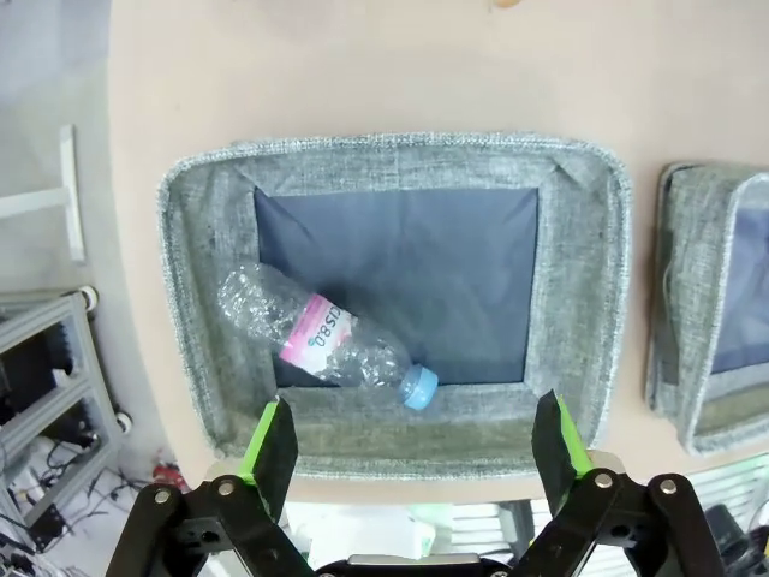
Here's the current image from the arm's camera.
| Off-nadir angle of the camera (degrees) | 15° |
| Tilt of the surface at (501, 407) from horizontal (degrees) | 2° |
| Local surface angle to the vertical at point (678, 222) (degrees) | 0° |
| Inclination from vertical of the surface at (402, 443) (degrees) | 3° |
